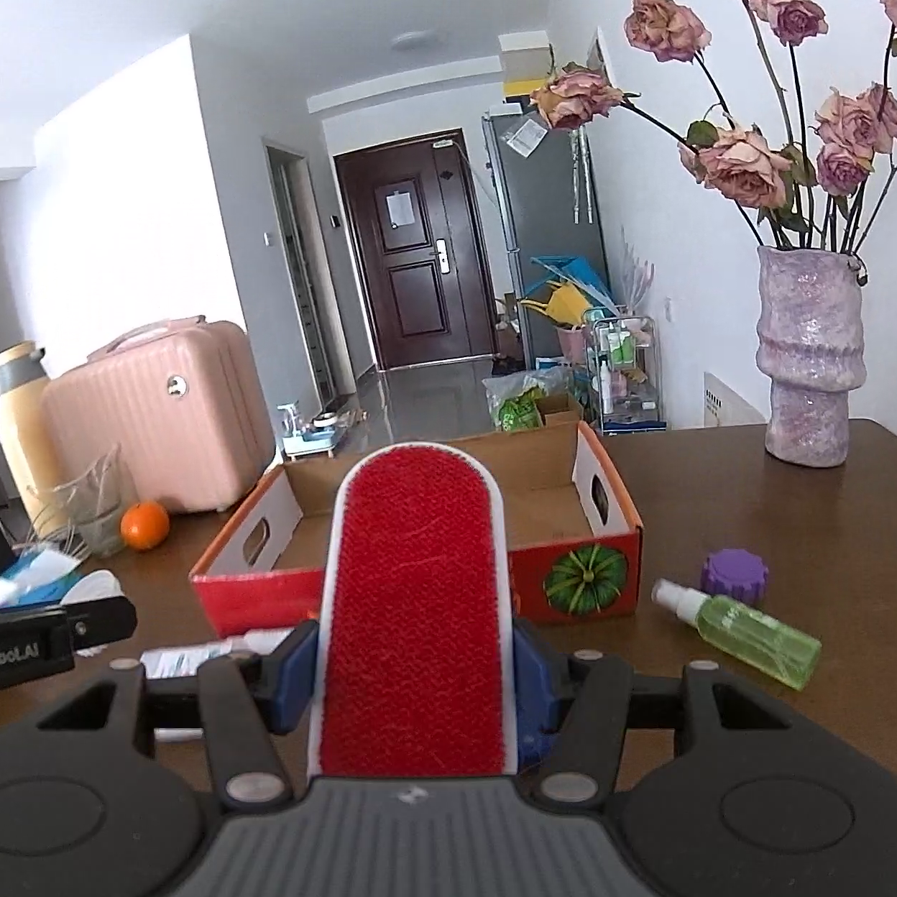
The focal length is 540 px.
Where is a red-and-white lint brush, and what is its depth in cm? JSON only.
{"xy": [417, 610], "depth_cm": 13.3}
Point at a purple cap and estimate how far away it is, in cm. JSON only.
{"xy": [735, 571], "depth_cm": 34.5}
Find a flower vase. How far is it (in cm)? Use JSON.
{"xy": [808, 359], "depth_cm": 43.0}
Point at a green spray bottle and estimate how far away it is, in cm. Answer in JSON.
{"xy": [743, 636], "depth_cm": 28.2}
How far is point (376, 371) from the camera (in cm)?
494.4
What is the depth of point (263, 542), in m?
0.510
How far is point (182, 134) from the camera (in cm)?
222.4
